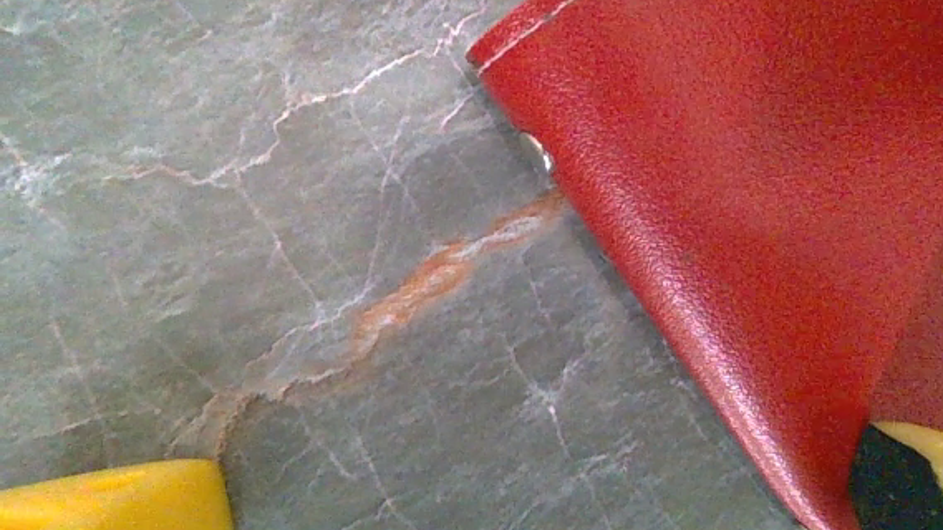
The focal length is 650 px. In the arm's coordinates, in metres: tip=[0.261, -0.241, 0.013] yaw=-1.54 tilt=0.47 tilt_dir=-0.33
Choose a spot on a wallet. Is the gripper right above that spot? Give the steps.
Wallet: pixel (768, 85)
Going straight down, the gripper lands at: (524, 447)
Offset right in the image ≈ 0.030 m
Offset up in the image ≈ 0.051 m
Image right, in the arm's axes = (cos(yaw), sin(yaw)) = (cos(-1.54), sin(-1.54)) = (0.031, -1.000)
Image up, in the arm's axes = (-sin(yaw), cos(yaw)) = (1.000, 0.031)
Move = offset right × image right + offset up × image up = 0.030 × (0.031, -1.000) + 0.051 × (1.000, 0.031) = (0.052, -0.028) m
New position = tip + move = (0.261, -0.241) + (0.052, -0.028) = (0.313, -0.269) m
Length of the move = √(0.052² + (-0.028)²) = 0.059 m
Lined up (within 0.02 m)? 0.059 ≥ 0.02, so no
